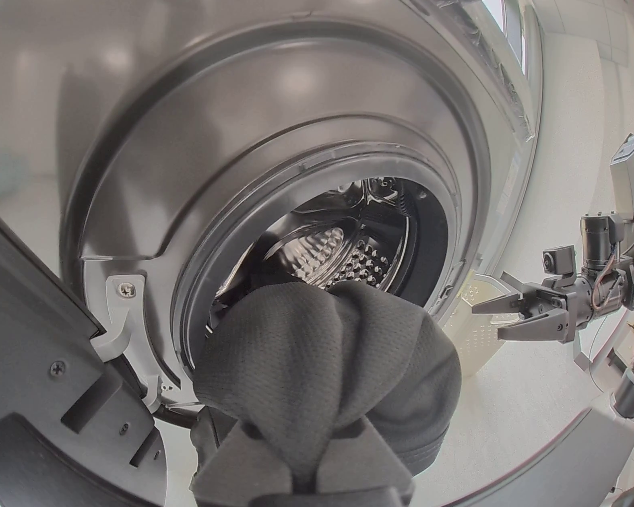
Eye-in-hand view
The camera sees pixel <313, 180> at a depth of 11.0 cm.
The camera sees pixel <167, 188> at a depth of 7.9 cm.
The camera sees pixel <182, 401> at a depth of 15.5 cm.
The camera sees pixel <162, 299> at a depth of 10.2 cm.
